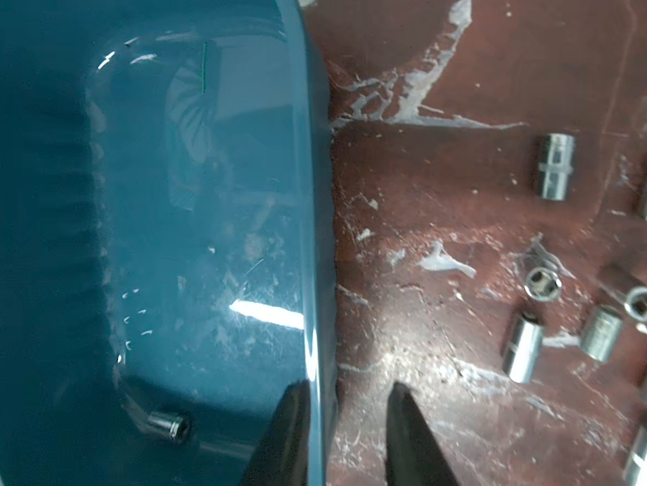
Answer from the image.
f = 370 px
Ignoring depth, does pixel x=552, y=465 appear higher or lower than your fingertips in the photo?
lower
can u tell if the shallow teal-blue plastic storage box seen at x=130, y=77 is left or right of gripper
left
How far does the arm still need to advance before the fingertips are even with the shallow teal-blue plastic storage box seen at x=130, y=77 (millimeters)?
141
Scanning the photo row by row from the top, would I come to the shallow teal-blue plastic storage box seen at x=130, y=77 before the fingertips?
yes
